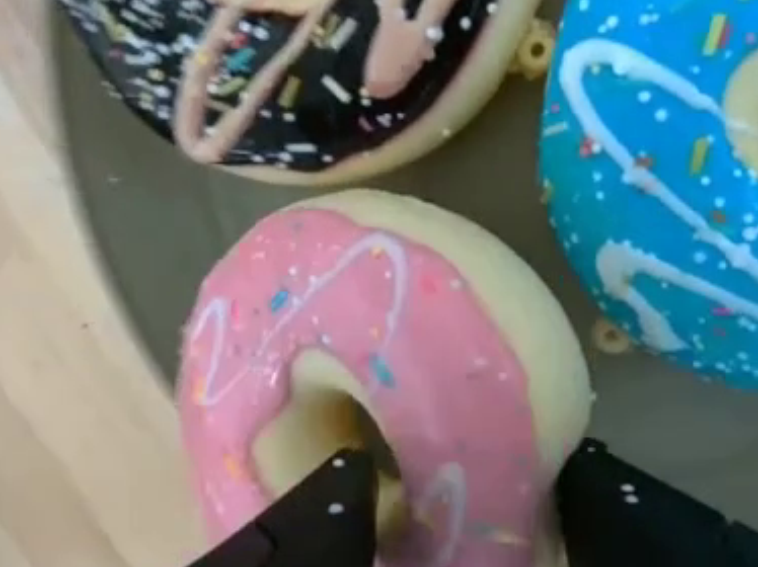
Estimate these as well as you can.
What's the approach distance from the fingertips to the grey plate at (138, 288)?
The grey plate at (138, 288): 2.8 inches.

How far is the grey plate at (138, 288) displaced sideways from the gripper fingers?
Best guess: 3.2 inches to the left.

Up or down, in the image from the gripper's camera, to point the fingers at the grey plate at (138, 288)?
Camera frame says up.

